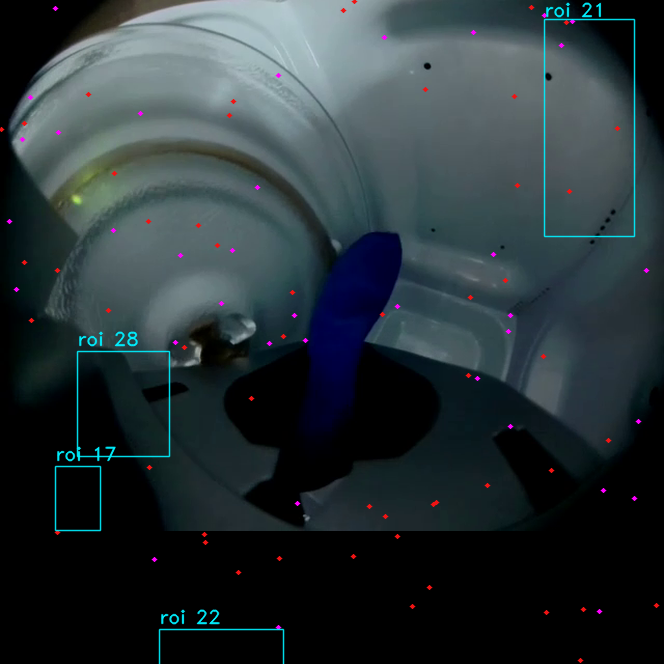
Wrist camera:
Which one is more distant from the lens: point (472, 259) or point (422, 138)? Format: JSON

{"answer": "point (472, 259)"}

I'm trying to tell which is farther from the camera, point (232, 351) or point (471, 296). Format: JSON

{"answer": "point (471, 296)"}

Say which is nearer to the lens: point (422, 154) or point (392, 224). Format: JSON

{"answer": "point (422, 154)"}

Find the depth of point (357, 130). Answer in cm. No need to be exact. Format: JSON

{"answer_cm": 8}

